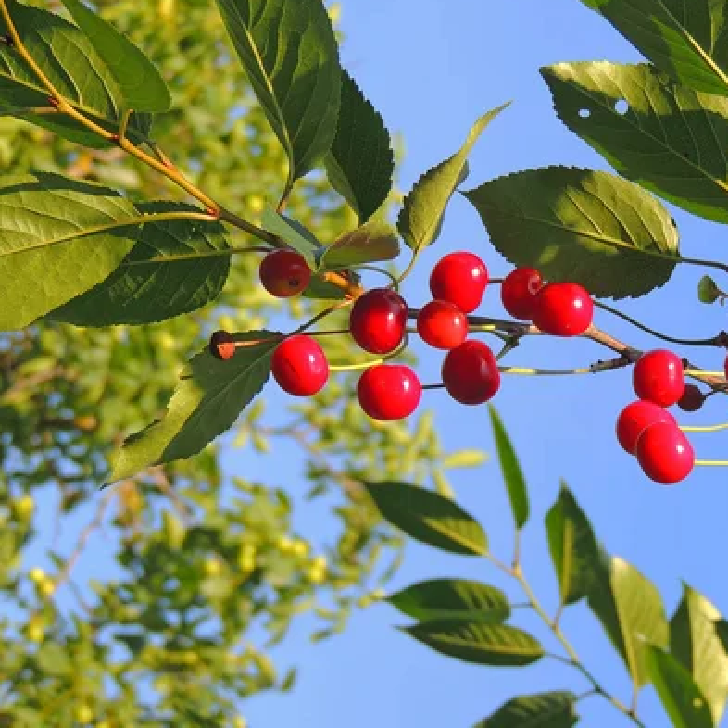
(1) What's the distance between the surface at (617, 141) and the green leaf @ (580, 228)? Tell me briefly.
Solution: Measured point to point, the surface at (617, 141) and the green leaf @ (580, 228) are 2.6 centimetres apart.
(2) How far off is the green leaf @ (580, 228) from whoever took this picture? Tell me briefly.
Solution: The depth of the green leaf @ (580, 228) is 46.9 centimetres.
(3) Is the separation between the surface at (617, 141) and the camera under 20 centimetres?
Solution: no
